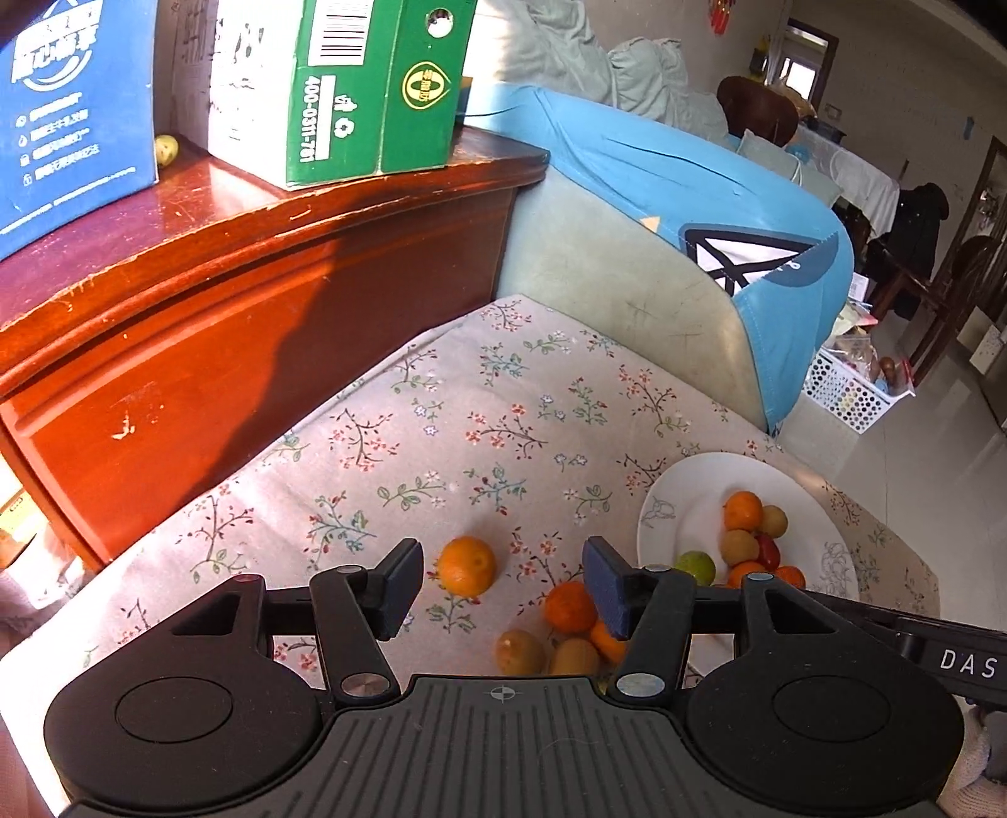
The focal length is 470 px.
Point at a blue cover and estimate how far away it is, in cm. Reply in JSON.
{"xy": [739, 219], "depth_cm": 32.5}
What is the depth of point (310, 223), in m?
0.23
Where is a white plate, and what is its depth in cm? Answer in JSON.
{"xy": [683, 506], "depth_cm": 32.5}
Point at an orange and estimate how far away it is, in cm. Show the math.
Pixel: (466, 564)
Opposite edges: (466, 536), (466, 597)
Size in pixels = 597 − 536 = 61 px
True size ≈ 3.5 cm
Depth = focal length × true size ÷ size in pixels = 470 × 3.5 ÷ 61 = 27.0 cm
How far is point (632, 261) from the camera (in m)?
0.40
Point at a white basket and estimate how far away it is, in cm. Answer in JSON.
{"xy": [834, 384], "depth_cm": 106.7}
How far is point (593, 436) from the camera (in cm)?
37.0
